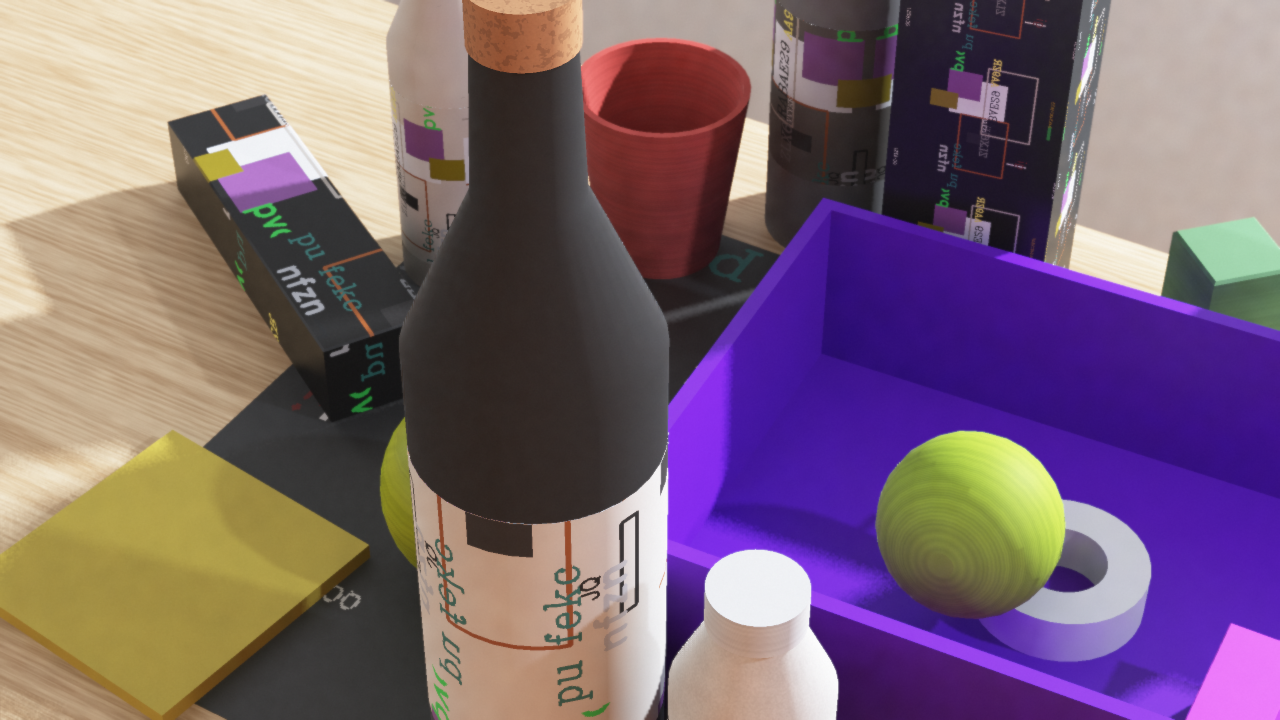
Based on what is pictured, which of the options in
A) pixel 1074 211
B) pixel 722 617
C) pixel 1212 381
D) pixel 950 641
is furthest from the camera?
pixel 1074 211

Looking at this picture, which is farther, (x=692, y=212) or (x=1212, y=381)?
(x=692, y=212)

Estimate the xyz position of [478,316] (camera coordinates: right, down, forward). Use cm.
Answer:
(-4.3, -1.2, 60.7)

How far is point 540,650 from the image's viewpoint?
67.0 centimetres

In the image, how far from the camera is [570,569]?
650 millimetres

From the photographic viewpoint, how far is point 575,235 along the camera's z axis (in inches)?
23.71

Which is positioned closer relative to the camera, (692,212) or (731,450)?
(731,450)

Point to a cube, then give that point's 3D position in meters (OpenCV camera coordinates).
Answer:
(1226, 271), at (0.233, -0.035, 0.908)

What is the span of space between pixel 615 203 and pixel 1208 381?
0.251 metres

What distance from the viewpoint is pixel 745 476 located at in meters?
0.866

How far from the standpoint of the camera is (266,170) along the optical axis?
95.7 centimetres

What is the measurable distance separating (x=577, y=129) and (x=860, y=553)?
0.968ft

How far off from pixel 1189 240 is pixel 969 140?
131 mm

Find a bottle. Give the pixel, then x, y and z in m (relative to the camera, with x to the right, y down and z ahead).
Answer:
(536, 409), at (-0.028, 0.013, 0.612)

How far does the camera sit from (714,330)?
3.072 feet

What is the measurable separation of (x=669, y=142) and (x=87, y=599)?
285 millimetres

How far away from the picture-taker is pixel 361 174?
102.0 centimetres

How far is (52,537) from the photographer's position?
835 mm

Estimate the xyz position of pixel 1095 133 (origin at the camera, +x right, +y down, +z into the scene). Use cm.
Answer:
(27.2, -13.5, 136.4)
